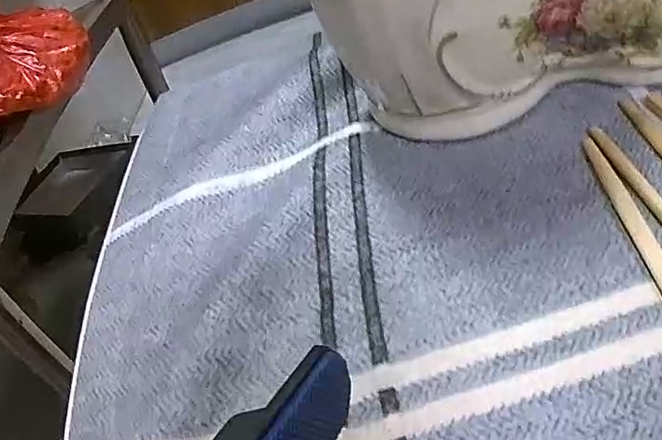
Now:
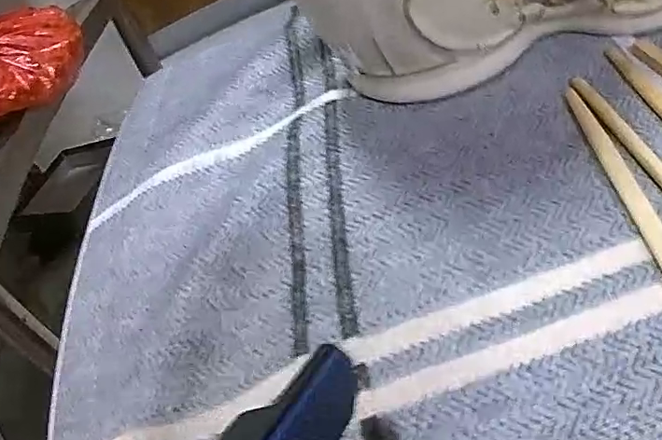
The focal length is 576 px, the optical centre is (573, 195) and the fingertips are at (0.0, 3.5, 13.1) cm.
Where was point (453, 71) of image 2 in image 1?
[476, 114]
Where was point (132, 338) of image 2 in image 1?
[155, 353]
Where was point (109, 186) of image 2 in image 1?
[128, 200]
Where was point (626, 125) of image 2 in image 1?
[640, 174]
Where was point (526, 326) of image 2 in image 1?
[547, 359]
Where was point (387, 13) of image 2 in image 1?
[420, 57]
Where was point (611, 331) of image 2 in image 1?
[625, 365]
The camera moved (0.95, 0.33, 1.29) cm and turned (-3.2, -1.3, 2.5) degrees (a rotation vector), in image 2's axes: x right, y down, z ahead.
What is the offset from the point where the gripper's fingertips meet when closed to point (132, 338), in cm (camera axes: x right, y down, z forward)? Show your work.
Same point in image 1: (155, 353)
Lens distortion: too large to triangulate
Depth by eye ≈ 13.8 cm
Right of the camera ≈ -14.0 cm
Down from the camera ≈ 4.5 cm
Offset = (right, down, depth) − fingertips = (-14.0, 4.5, 13.8) − (0.0, 3.5, 13.1) = (-14.0, 1.0, 0.7) cm
If I closed now, would that point be between the fingertips? no
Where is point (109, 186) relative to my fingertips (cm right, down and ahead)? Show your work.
Same point in image 1: (128, 200)
Lens distortion: too large to triangulate
Depth by eye ≈ 19.2 cm
Right of the camera ≈ -20.4 cm
Down from the camera ≈ -0.4 cm
Offset = (right, down, depth) − fingertips = (-20.4, -0.4, 19.2) − (0.0, 3.5, 13.1) = (-20.4, -3.9, 6.1) cm
If I closed now, would that point be between the fingertips? no
